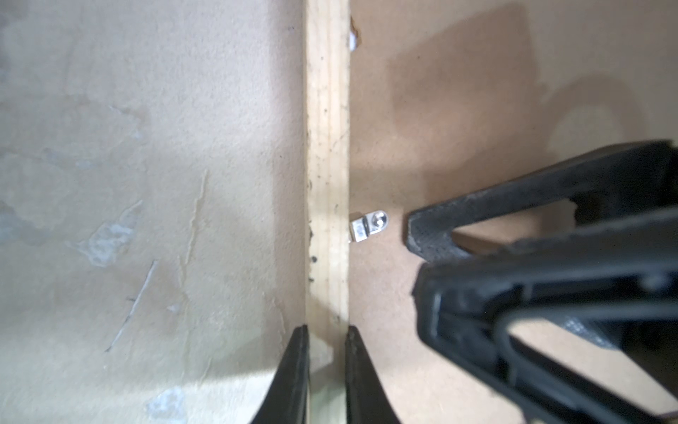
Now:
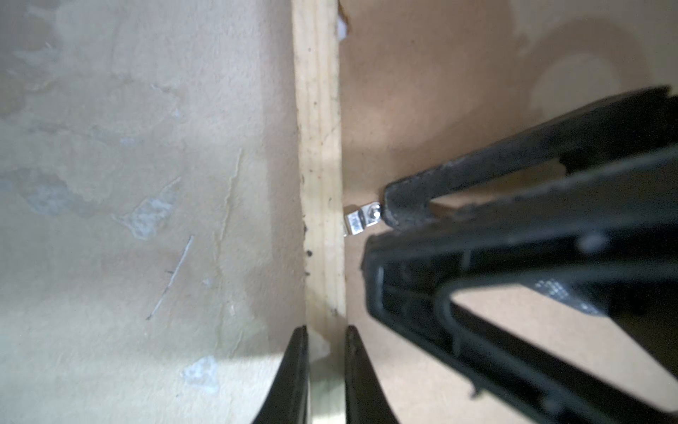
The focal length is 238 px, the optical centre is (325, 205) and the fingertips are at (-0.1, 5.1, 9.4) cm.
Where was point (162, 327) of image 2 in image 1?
[123, 358]
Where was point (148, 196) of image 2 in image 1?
[107, 221]
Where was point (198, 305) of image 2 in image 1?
[163, 333]
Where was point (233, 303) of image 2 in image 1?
[200, 329]
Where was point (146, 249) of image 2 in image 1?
[104, 276]
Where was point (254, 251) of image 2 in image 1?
[222, 274]
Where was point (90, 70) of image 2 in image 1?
[42, 90]
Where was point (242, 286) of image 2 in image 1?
[210, 310]
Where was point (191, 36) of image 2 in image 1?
[152, 57]
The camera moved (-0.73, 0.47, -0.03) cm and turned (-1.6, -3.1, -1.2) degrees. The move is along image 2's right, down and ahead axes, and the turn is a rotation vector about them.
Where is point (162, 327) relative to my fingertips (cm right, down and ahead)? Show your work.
Same point in image 1: (123, 358)
Lens distortion: small
Without the rotation = (123, 358) rotated by (1.6, 3.1, 1.2) degrees = (144, 339)
Parallax in x = 144 − 162 = -18 px
Pixels from centre = 144 − 325 = -181 px
Depth = (focal length × move right − pixels from centre × move ahead) / parallax = (238 × (-0.73) − (-181) × (-0.03)) / (-18) = (-173.74 − 5.43) / (-18) = -179.17 / (-18) = 10.0 cm
Right of the camera ≈ -6.8 cm
Down from the camera ≈ 4.8 cm
From the fingertips = (right, down, depth) − fingertips = (-6.8, 4.8, 10.0) − (-0.1, 5.1, 9.4) = (-6.7, -0.3, 0.6) cm
Would the fingertips close on that exact spot? no
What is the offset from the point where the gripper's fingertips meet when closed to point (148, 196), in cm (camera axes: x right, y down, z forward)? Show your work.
Same point in image 1: (107, 221)
Lens distortion: small
Without the rotation = (107, 221) rotated by (1.6, 3.1, 1.2) degrees = (130, 210)
Parallax in x = 130 − 148 = -18 px
Pixels from centre = 130 − 325 = -195 px
Depth = (focal length × move right − pixels from centre × move ahead) / parallax = (238 × (-0.73) − (-195) × (-0.03)) / (-18) = (-173.74 − 5.85) / (-18) = -179.59 / (-18) = 10.0 cm
Right of the camera = (x − centre x) × depth / focal length = (148 − 325) × 10.0 / 238 = -7.4 cm
Down from the camera = (y − centre y) × depth / focal length = (196 − 205) × 10.0 / 238 = -0.4 cm
From the fingertips = (right, down, depth) − fingertips = (-7.4, -0.4, 10.0) − (-0.1, 5.1, 9.4) = (-7.3, -5.5, 0.6) cm
Would the fingertips close on that exact spot? no
